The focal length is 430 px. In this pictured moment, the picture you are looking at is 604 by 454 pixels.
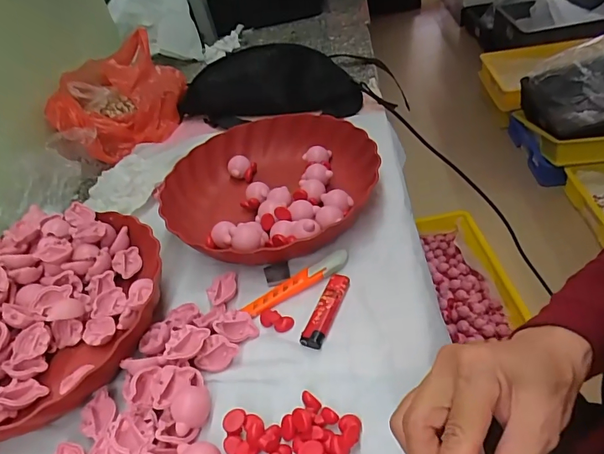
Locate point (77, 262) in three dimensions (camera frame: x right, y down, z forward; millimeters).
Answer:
(-224, 35, 425)

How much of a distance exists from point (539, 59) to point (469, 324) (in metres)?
1.211

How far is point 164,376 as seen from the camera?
1.078 feet

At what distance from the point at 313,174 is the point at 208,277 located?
0.167 metres

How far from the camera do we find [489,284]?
1.179 metres

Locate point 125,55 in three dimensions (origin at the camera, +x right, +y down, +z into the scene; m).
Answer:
(-0.302, -0.294, 0.731)

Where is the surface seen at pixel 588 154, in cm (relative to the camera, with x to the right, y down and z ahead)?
(91.5, -23.1, 136.5)

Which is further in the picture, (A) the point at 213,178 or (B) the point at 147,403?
(A) the point at 213,178

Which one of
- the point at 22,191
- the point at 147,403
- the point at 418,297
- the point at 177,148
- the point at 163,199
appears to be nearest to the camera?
the point at 147,403

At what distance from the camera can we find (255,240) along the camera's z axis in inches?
16.60

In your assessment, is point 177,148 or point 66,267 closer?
point 66,267

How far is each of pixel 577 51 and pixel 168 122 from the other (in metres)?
1.612

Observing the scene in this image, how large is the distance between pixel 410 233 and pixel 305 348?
16.6 centimetres

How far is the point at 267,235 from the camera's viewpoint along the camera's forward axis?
44.3 centimetres

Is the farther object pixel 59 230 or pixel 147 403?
pixel 59 230

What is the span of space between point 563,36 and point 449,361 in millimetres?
2119

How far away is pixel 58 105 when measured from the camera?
60.6cm

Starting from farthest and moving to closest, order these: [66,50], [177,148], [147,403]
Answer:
[66,50]
[177,148]
[147,403]

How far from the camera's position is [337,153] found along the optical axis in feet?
1.760

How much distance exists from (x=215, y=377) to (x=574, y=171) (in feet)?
4.811

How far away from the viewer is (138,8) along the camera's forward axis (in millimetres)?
843

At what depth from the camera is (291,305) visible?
393 millimetres

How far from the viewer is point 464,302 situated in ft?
3.604
